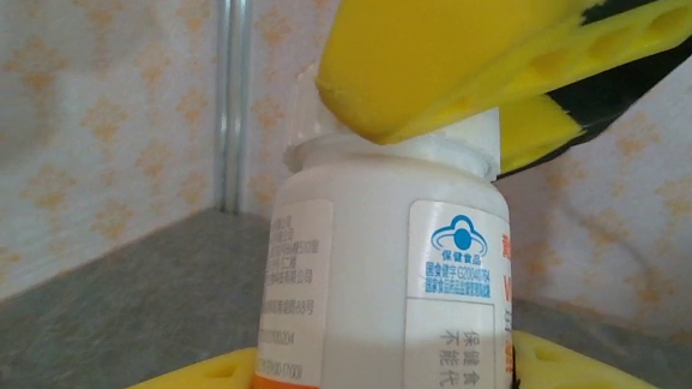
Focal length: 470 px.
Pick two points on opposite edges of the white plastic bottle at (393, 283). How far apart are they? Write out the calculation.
True span ≈ 3.9 cm
Edge pixels: (265, 275), (511, 291)
Span in the image = √((511 − 265)² + (291 − 275)²) = 247 px
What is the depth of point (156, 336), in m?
0.44
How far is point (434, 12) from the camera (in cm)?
6.0
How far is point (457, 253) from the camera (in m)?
0.07
